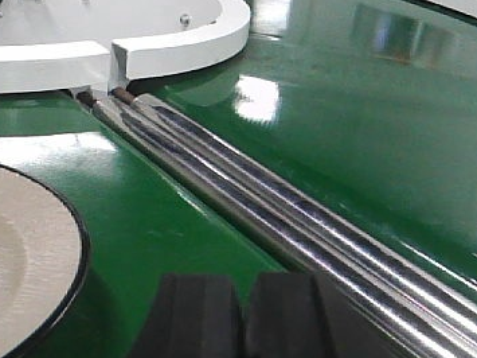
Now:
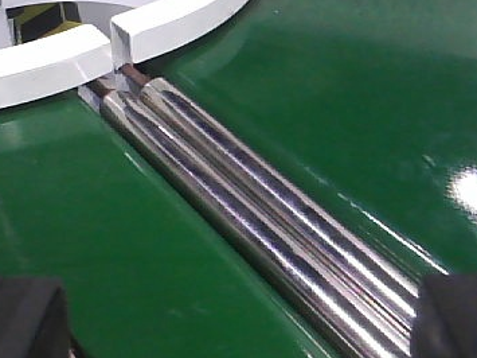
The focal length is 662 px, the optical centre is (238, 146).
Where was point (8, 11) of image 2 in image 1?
hidden
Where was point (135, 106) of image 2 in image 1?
[124, 109]
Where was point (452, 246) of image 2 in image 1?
[410, 219]
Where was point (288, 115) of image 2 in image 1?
[264, 128]
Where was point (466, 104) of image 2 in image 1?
[424, 137]
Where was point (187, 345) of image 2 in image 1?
[163, 253]
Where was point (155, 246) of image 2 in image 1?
[137, 191]
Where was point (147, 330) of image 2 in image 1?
[125, 241]
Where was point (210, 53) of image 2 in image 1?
[196, 86]
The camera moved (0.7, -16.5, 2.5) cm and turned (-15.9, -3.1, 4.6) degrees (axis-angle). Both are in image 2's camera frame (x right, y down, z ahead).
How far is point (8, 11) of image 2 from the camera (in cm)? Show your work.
Same point in image 1: hidden, so can't triangulate
Depth by eye ≈ 106.7 cm
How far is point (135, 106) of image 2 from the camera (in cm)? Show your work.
Same point in image 1: (124, 109)
Lens distortion: small
Without the rotation = (124, 109) rotated by (15.9, 3.1, -4.6) degrees = (145, -73)
Parallax in y = -73 − 106 = -179 px
Pixels from centre = -73 − 146 = -219 px
Depth = (focal length × move down − pixels from centre × move ahead) / parallax = (662 × (-16.5) − (-219) × 2.5) / (-179) = (-10923 − (-547.5)) / (-179) = -10375.5 / (-179) = 58.0 cm
